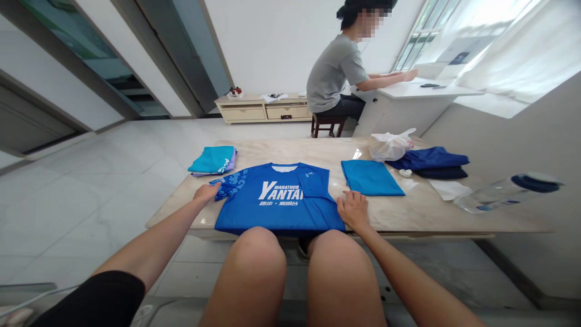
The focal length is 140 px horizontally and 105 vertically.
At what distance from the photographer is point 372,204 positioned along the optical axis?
536mm

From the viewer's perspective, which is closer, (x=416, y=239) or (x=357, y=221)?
(x=357, y=221)

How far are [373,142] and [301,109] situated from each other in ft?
4.967

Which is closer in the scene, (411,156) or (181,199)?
(181,199)

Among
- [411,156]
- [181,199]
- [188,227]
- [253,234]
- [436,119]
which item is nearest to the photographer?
[253,234]

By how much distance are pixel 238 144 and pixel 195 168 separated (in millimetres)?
336

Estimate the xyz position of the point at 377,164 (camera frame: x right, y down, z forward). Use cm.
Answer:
(43.2, 0.3, 68.3)

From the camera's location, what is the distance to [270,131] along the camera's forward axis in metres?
1.972

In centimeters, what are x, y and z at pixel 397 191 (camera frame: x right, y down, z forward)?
(43.5, 14.2, 56.1)

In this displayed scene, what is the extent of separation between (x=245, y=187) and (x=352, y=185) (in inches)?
18.04

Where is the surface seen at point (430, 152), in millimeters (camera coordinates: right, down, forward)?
(673, -74, 668)

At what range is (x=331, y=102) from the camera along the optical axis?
1.096 m

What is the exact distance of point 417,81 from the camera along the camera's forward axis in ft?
4.218

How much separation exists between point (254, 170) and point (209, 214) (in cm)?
30.5

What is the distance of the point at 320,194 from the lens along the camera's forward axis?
0.568 metres

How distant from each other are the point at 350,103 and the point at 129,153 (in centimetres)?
236.4

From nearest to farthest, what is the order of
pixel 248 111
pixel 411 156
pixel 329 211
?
pixel 329 211 < pixel 411 156 < pixel 248 111

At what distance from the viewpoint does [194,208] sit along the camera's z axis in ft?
1.276

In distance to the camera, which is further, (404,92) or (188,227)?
(404,92)

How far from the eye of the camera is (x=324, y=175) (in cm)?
65.4

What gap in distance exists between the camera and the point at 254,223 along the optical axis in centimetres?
48.9

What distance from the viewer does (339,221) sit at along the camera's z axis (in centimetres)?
47.5

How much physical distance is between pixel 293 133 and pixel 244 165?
1.285 m
